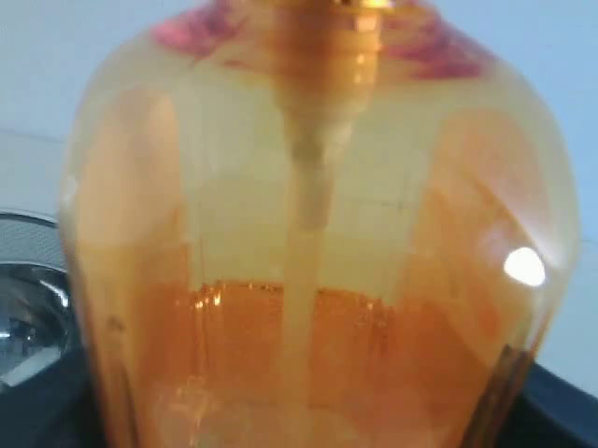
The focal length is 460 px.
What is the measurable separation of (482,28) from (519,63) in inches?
1.83

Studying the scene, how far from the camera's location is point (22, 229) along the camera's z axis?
278 mm

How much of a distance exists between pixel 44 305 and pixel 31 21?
37.4 cm

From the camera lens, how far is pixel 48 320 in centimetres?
23.4

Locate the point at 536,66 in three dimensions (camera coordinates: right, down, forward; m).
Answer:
(0.210, -0.122, 0.410)

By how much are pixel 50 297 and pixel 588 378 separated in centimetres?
34.8

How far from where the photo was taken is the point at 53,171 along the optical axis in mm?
496

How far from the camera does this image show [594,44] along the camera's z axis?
392 millimetres

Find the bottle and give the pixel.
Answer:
[308, 281]

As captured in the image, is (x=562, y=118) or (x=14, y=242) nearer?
(x=14, y=242)

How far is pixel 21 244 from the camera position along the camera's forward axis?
0.892 ft

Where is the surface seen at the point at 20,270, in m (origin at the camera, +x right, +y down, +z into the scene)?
(-0.147, 0.034, 0.246)

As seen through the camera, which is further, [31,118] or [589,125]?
[31,118]

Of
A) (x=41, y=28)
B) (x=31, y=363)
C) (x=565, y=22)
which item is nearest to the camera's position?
(x=31, y=363)

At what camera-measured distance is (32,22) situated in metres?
0.481

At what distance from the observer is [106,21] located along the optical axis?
46.4 centimetres

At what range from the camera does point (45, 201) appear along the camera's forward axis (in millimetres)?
446

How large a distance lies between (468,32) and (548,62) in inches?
2.93
